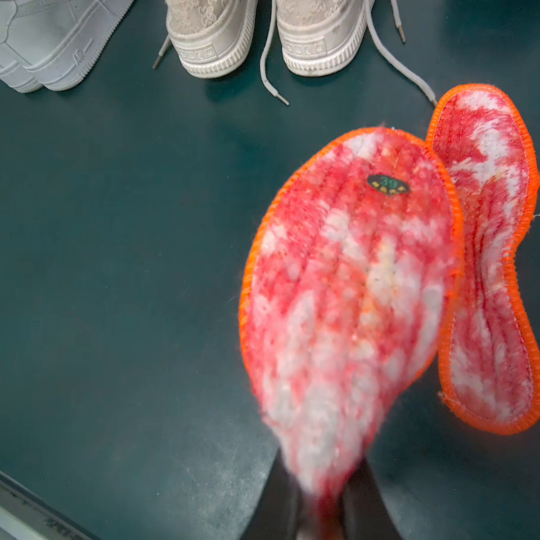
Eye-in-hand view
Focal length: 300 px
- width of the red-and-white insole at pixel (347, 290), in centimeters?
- 5.6 cm
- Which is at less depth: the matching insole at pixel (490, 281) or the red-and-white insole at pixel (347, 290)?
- the red-and-white insole
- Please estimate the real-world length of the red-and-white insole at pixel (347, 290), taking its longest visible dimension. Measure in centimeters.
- 11.1 cm
